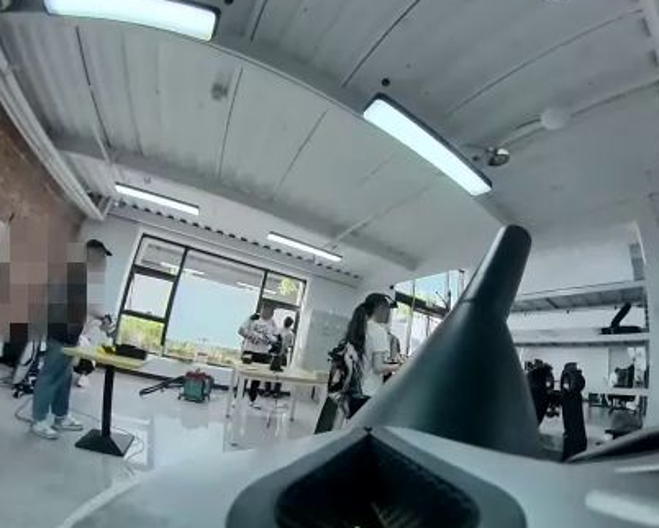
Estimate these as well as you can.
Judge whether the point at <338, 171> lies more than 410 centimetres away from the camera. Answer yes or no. no
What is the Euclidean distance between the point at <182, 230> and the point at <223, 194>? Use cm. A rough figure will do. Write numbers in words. one hundred sixty-one centimetres
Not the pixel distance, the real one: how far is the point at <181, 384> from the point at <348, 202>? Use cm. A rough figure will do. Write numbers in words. three hundred twenty-nine centimetres
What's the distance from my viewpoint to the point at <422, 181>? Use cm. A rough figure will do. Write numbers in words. two hundred fourteen centimetres
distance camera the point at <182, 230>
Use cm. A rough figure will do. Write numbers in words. three hundred seventy-nine centimetres
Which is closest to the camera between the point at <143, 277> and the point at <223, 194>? the point at <223, 194>
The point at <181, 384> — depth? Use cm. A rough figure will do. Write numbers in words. three hundred centimetres
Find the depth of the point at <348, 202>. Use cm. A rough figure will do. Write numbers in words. two hundred seventy-three centimetres
